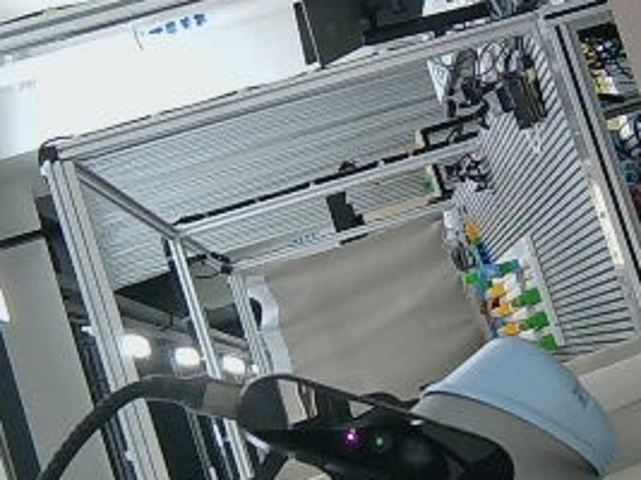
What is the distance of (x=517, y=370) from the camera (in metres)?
0.487

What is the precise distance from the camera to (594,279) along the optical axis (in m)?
2.314

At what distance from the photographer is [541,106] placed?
2269mm

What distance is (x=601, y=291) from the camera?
2300mm

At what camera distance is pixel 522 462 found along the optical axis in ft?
1.485

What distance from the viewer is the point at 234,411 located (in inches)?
13.76

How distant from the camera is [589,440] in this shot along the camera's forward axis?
1.538 feet

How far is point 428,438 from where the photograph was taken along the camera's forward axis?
0.345m

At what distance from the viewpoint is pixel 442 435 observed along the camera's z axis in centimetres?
34.7
